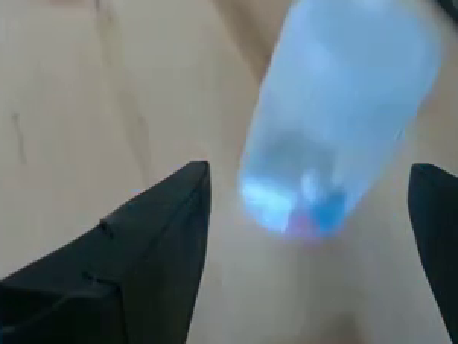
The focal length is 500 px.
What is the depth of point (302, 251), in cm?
13.3
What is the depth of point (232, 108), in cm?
15.9
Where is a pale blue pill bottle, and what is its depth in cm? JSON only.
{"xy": [335, 105], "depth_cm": 9.9}
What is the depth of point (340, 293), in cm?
12.8
